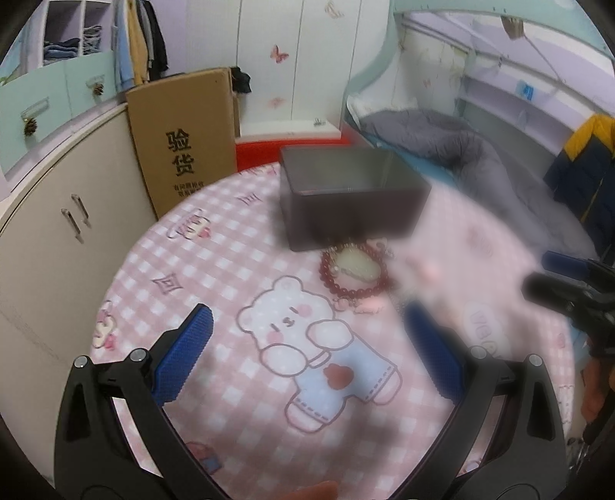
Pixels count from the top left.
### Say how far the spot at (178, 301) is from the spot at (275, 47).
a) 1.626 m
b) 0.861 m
a

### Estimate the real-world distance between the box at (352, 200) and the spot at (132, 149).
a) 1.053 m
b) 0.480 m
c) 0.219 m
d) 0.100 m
a

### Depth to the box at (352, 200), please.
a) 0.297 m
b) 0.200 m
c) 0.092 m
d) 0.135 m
b

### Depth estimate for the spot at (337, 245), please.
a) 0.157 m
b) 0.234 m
b

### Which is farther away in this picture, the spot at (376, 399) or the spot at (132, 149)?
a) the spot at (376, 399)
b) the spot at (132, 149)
b

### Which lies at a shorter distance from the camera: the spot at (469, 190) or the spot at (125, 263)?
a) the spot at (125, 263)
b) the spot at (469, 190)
a

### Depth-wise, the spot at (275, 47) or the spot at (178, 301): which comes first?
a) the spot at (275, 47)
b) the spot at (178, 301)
b

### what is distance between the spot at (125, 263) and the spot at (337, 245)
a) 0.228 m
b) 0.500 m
a

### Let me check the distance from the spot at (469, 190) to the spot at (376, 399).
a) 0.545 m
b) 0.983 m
b

